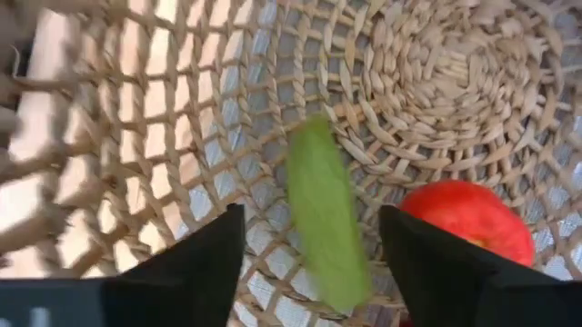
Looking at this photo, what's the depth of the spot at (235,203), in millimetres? 217 millimetres from the camera.
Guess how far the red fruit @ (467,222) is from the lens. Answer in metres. That's 0.164 metres.
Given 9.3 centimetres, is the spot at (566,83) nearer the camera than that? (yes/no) No.
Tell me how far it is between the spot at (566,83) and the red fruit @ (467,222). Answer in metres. About 0.134 metres apart.
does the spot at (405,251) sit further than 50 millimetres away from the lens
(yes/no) Yes.
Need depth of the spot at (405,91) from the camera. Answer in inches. Looks like 8.3 inches.
